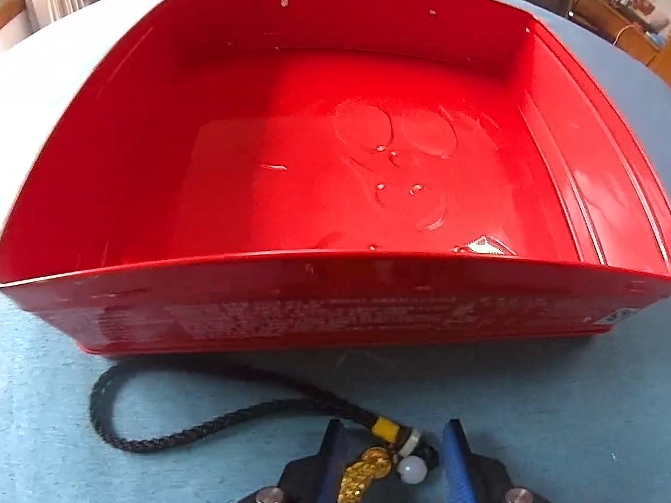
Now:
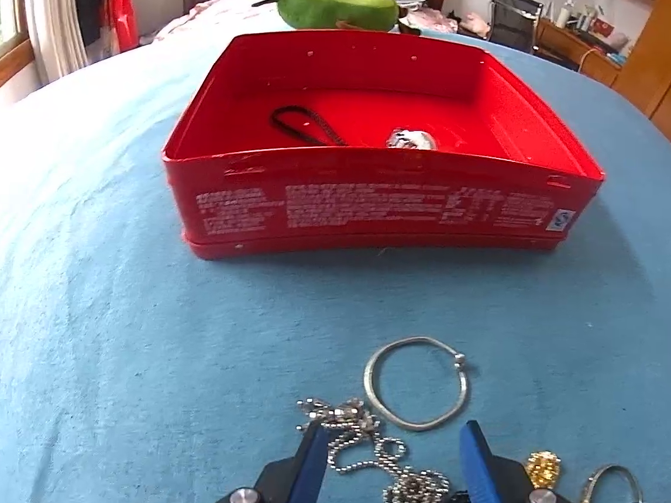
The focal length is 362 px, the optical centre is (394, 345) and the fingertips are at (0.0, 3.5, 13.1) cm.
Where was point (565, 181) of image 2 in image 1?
[646, 286]
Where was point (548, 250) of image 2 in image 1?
[583, 341]
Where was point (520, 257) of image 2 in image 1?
[540, 353]
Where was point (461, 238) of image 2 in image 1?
[467, 338]
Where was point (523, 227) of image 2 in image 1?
[561, 324]
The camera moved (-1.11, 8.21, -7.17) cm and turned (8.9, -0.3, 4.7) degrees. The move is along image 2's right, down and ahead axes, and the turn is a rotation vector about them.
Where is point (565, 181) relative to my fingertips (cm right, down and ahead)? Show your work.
Match in image 1: (646, 286)
Lens distortion: too large to triangulate
Depth by eye: about 17.4 cm
Right of the camera: about 9.7 cm
Down from the camera: about -9.3 cm
Offset = (right, down, depth) - fingertips = (9.7, -9.3, 17.4) - (0.0, 3.5, 13.1) = (9.7, -12.8, 4.3) cm
Between the fingers? no
